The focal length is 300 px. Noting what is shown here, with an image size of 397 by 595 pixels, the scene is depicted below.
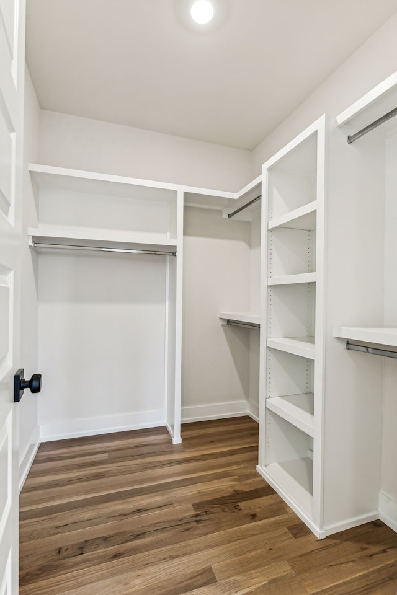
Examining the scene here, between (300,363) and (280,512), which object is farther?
(300,363)

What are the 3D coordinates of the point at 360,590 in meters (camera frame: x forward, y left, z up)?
(1.25, -0.67, -1.22)

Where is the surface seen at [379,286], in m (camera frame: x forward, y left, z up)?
(1.69, -1.01, 0.06)

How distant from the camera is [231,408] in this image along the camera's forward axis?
10.2ft

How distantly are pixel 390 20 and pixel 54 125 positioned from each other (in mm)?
2439

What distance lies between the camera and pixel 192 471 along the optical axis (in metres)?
2.11

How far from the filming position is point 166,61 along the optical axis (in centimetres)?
202

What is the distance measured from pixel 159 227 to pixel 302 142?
1.49m

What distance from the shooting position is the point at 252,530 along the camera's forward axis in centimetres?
158

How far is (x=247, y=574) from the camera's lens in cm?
133

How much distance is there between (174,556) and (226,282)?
2.19 m

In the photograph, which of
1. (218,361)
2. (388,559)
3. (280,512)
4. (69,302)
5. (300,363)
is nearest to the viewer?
(388,559)

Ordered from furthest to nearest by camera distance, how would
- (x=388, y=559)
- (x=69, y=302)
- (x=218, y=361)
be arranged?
1. (x=218, y=361)
2. (x=69, y=302)
3. (x=388, y=559)

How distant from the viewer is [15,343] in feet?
2.71

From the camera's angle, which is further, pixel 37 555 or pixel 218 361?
pixel 218 361

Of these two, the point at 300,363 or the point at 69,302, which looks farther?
the point at 69,302

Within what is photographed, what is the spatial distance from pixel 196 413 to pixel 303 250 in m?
1.85

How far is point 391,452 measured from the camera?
1.63 meters

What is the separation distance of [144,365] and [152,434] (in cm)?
60

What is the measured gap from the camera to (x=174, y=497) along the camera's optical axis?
1840 millimetres

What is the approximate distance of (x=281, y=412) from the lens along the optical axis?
189 cm

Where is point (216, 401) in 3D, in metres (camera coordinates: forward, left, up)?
(3.05, -0.18, -1.06)

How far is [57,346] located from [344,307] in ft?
7.28
